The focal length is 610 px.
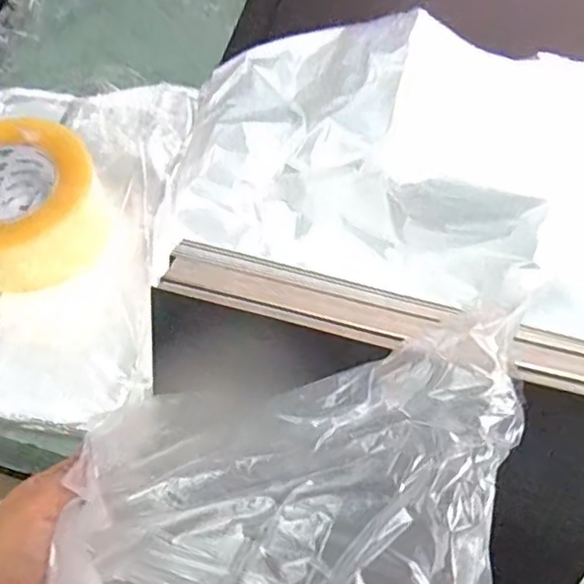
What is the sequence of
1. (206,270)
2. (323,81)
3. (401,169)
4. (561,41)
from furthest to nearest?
(561,41) → (323,81) → (401,169) → (206,270)

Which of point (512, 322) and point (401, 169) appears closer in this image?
point (512, 322)

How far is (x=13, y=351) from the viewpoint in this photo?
473 mm

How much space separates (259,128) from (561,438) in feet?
1.034

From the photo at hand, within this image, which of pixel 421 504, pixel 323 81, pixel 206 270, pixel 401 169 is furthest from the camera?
pixel 323 81

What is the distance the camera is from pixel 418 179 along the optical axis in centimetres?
43.6

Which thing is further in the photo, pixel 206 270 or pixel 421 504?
pixel 206 270

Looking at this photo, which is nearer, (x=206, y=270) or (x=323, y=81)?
(x=206, y=270)

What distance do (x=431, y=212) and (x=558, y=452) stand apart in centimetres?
18.3

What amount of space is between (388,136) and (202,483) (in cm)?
26.6

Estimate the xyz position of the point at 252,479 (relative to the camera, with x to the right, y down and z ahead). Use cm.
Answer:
(-1.8, 8.7, 26.8)

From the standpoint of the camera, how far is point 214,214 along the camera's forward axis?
0.516m

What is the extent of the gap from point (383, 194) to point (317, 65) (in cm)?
11.7

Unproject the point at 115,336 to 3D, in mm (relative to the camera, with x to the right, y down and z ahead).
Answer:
(-138, 39, 480)

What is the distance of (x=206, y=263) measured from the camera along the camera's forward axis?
0.325m

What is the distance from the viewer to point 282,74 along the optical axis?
1.701 feet

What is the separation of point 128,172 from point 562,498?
0.422 m

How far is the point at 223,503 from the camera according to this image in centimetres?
26.6

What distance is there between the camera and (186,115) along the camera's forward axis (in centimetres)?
59.1

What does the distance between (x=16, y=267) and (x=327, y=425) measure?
0.334 meters

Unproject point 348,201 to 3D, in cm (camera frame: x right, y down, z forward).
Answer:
(4.1, -5.9, 47.2)

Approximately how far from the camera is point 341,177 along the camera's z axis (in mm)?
463

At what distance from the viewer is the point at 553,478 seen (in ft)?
1.115
